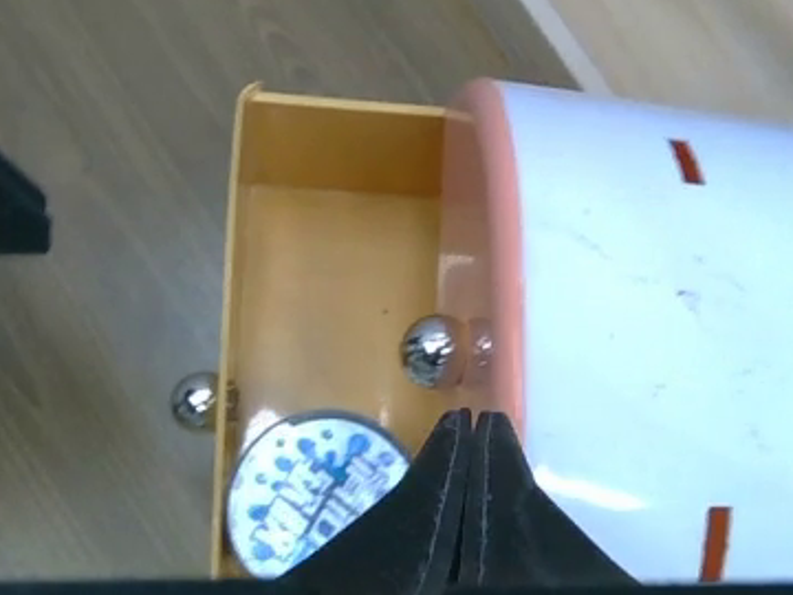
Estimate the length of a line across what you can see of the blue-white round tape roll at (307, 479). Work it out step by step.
Actual size ≈ 5.8 cm
Edge pixels: (229, 540), (373, 423)
Apparent size = sqrt((373 - 229)^2 + (540 - 423)^2) = 186 px
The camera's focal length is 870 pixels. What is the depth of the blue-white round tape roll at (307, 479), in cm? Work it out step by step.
Depth = focal length * actual size / apparent size = 870 * 5.8 / 186 = 27.1 cm
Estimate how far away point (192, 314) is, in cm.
45.6
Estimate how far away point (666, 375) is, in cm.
23.3
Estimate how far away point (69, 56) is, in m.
0.479
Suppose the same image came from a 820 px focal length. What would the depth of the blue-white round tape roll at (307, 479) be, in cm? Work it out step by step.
Depth = focal length * actual size / apparent size = 820 * 5.8 / 186 = 25.6 cm
